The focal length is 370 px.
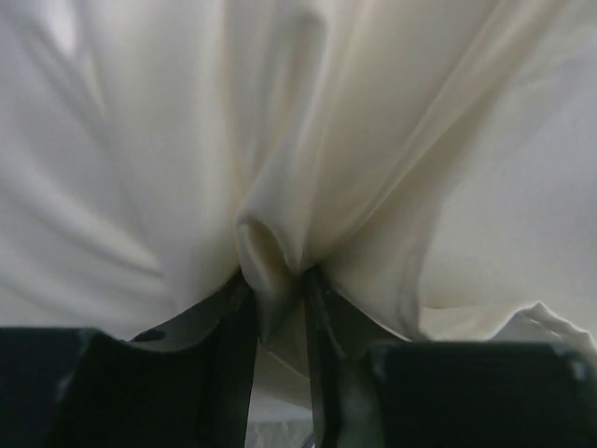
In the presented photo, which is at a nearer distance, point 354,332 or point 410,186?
point 354,332

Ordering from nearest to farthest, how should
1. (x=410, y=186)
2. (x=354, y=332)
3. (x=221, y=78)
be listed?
1. (x=354, y=332)
2. (x=221, y=78)
3. (x=410, y=186)

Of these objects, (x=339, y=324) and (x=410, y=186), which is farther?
(x=410, y=186)

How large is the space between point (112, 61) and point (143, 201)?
50 millimetres

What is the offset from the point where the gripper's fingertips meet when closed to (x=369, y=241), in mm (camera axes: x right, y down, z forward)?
(36, -12, 3)

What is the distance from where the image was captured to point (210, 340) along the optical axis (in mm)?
73

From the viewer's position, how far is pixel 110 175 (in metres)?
0.141

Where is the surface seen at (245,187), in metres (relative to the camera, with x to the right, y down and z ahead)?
(-0.019, -0.014, 0.135)

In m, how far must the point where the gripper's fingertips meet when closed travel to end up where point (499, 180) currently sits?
0.099

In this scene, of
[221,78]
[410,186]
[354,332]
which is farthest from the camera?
[410,186]

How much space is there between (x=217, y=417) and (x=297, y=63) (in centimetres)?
10.5

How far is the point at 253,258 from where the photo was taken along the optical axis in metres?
0.128

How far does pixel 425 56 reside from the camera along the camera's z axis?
126 mm

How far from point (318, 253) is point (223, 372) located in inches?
2.75

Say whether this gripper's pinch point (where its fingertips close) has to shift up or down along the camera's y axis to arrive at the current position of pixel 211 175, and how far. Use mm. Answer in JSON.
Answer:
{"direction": "up", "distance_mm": 36}

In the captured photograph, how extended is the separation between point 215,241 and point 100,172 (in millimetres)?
53

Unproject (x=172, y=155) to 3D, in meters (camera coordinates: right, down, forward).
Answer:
(-0.045, -0.026, 0.132)

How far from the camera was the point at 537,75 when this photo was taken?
0.451 feet

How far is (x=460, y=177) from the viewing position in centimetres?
14.8

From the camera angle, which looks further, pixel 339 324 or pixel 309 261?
pixel 309 261

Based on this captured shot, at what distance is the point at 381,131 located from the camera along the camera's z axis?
0.133 metres

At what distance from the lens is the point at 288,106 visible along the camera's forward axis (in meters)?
0.124

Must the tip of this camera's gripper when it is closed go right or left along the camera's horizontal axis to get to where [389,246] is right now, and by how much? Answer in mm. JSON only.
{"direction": "right", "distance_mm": 44}

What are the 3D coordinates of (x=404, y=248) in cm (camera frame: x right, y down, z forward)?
(4.5, 0.9, 15.3)

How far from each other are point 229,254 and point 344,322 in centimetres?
6.8

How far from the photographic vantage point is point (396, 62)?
12.7cm

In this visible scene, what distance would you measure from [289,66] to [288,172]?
3.5 centimetres
